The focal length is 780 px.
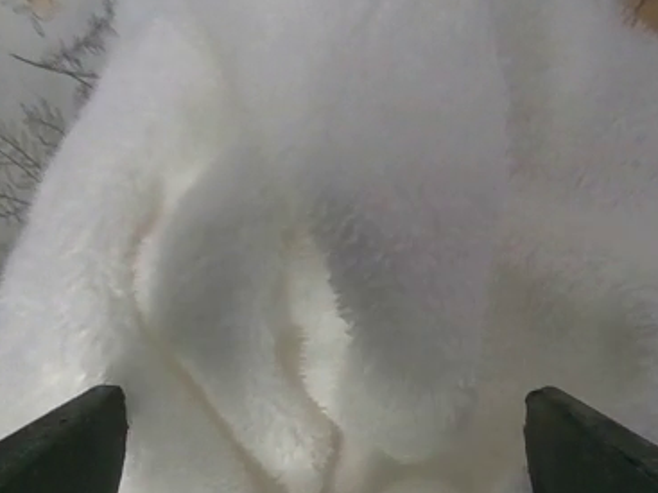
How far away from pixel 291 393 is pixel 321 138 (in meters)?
0.051

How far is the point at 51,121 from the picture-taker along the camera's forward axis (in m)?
0.252

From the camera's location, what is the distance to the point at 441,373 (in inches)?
5.84

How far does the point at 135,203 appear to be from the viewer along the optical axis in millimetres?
154

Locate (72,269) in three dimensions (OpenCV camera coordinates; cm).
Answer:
(-5.1, 0.5, 15.4)

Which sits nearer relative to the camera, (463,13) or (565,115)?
(463,13)

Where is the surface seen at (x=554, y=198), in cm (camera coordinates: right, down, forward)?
(5.0, -1.0, 17.3)

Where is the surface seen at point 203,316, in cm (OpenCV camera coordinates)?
(-2.4, 1.4, 15.1)

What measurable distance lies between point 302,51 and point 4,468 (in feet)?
0.288

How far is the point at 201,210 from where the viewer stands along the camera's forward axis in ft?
0.489

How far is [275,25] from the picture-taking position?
0.146 meters

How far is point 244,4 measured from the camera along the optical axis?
149 mm

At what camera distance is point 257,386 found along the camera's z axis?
0.509 feet

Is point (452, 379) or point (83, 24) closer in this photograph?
point (452, 379)

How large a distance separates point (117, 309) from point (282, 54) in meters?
0.058

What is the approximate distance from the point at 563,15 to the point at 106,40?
13.4cm

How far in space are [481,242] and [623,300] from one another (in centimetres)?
3.3

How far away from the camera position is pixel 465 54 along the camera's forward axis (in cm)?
14.9

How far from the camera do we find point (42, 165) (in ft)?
0.841

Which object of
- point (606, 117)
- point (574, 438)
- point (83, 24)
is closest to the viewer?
point (574, 438)

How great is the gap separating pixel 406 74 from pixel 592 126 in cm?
5.5

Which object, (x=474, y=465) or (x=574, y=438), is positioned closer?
(x=574, y=438)

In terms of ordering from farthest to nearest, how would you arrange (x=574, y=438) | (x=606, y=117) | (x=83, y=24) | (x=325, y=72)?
(x=83, y=24)
(x=606, y=117)
(x=325, y=72)
(x=574, y=438)
